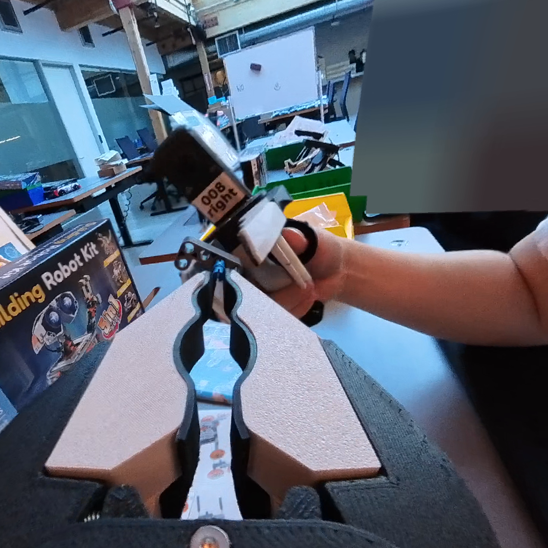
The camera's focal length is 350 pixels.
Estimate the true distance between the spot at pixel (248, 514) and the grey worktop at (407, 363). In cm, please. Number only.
26.3
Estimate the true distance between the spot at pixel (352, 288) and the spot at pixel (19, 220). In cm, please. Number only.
243.9
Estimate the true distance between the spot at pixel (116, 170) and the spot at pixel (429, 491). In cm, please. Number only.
350.5
